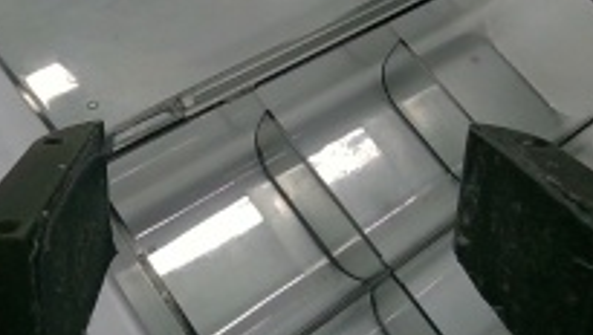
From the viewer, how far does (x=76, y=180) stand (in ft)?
0.270

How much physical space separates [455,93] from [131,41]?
12.3 cm

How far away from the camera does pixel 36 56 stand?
20.5 cm

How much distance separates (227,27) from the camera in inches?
9.13

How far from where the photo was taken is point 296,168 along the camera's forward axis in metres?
0.190

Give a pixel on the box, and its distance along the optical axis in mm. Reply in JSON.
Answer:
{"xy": [363, 246], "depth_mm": 182}

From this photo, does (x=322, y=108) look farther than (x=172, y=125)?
Yes

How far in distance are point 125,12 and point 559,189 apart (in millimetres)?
177

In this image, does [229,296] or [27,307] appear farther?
[229,296]

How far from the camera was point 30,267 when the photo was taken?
0.067m

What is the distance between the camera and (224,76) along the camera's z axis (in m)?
0.169

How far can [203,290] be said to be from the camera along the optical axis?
18.4 centimetres

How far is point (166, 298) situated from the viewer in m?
0.137

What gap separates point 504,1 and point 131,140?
16.8 cm

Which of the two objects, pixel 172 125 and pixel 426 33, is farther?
pixel 426 33

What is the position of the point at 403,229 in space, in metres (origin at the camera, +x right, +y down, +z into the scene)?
(0.034, 0.020, 0.213)

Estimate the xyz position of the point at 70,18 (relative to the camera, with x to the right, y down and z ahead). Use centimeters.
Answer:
(-8.1, -5.3, 21.6)

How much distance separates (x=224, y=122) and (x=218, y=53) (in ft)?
0.115
